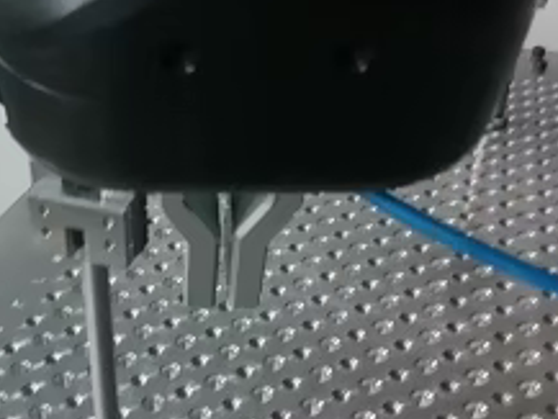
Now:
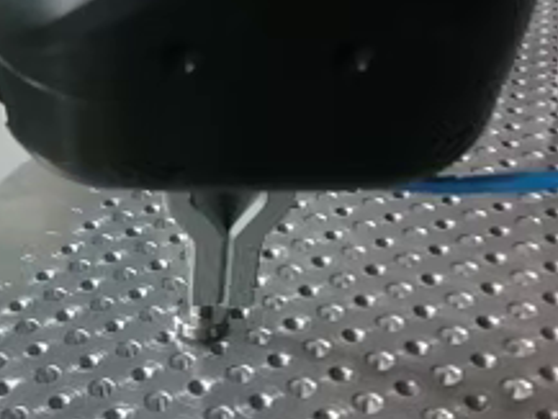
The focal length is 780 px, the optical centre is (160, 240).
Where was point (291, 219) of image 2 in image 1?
[206, 356]
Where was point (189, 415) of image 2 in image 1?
out of view
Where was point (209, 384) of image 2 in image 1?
out of view
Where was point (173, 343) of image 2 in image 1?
out of view
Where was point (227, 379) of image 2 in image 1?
out of view
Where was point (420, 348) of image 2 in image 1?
out of view
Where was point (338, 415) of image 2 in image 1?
out of view
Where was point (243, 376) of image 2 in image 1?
out of view
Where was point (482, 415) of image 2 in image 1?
out of view
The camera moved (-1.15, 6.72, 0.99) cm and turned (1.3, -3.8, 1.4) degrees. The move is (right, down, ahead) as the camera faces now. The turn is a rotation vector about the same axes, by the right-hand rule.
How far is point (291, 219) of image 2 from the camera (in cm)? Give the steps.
Same point in image 1: (206, 356)
Lens distortion: small
With the camera's turn undone = (206, 356) rotated by (-1.3, 3.8, -1.4) degrees = (262, 373)
Shift in y = 373 - 219 = 154 px
Pixels from centre = 373 - 240 = 133 px
Depth = (focal length · move down - pixels from centre · move ahead) / shift = (780 · 6.72 - 133 · 0.99) / 154 = (5241.6 - 131.67) / 154 = 5109.93 / 154 = 33.2 cm
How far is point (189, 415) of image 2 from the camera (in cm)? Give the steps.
Same point in image 1: out of view, so can't triangulate
Depth by eye ≈ 23.9 cm
